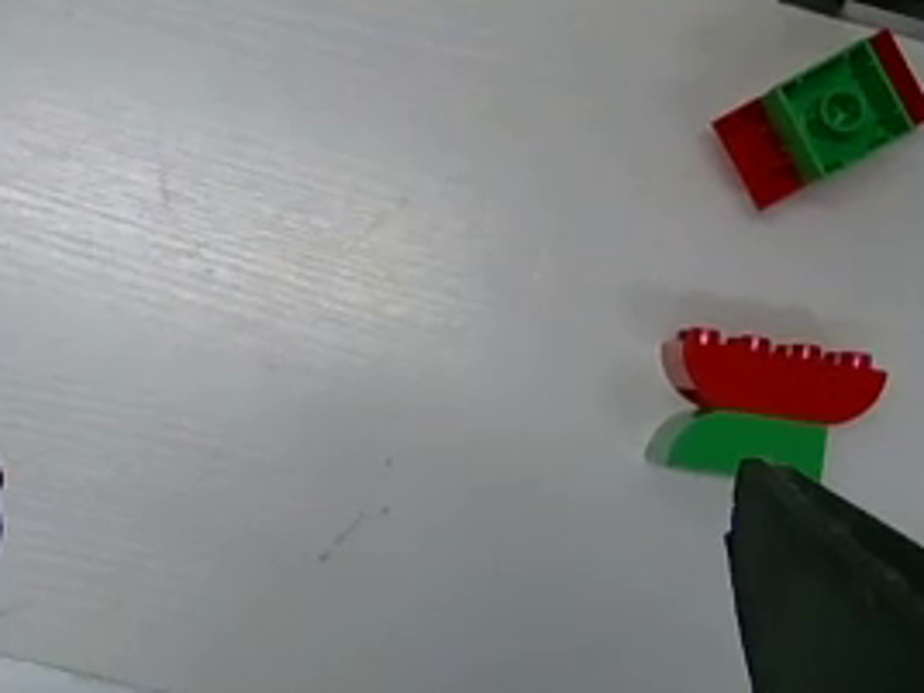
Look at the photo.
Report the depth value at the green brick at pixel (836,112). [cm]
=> 41.4 centimetres
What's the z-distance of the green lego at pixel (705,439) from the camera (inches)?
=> 16.1 inches
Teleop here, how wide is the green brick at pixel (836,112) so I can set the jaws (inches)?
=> 1.5 inches
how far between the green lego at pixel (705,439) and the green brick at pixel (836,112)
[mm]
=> 108 millimetres
